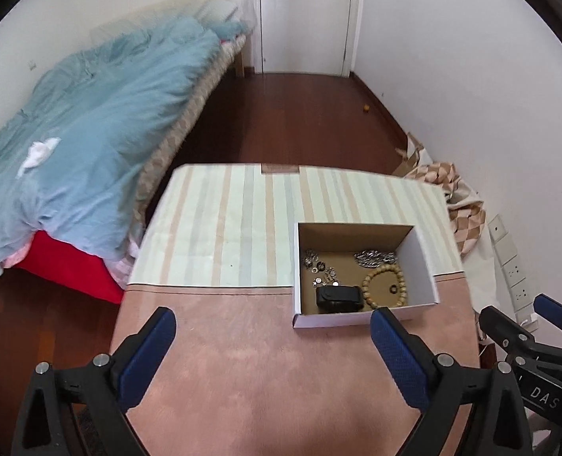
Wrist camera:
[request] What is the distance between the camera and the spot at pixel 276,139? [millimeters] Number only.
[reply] 1302
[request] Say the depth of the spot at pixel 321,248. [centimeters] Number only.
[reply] 35.6
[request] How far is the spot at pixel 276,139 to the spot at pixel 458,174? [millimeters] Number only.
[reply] 965
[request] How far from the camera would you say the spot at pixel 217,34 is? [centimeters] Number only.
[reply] 124.5
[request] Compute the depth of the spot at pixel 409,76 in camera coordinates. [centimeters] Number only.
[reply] 110.3
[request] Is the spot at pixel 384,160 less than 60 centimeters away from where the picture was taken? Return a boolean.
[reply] False
